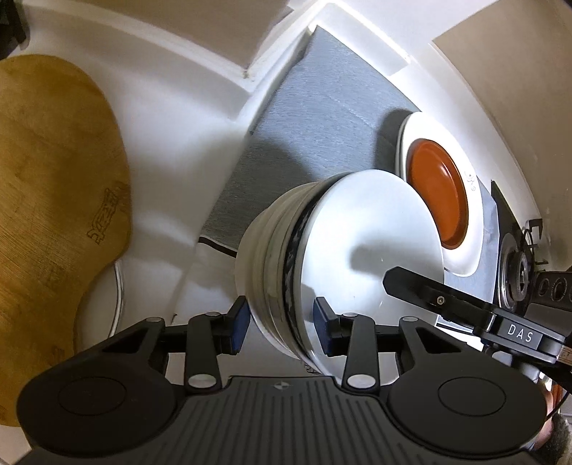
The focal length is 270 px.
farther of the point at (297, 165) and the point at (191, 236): the point at (297, 165)
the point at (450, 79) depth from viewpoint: 41 cm
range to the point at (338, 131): 28 cm
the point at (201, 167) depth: 22 cm
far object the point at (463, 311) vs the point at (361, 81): the point at (361, 81)
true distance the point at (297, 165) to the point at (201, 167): 9 cm
